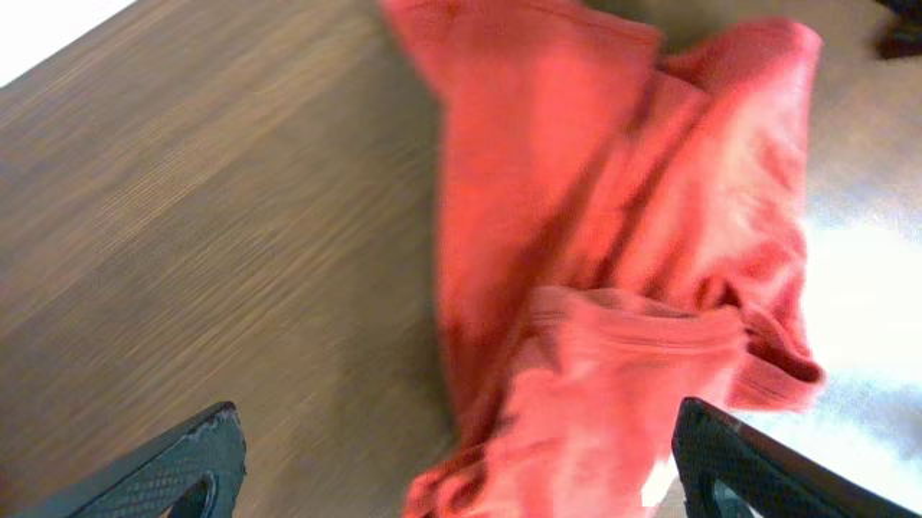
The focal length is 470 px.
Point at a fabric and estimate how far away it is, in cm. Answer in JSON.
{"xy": [625, 151], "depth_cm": 30.9}
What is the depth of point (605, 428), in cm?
23.6
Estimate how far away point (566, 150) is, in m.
0.316
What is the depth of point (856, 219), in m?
0.338
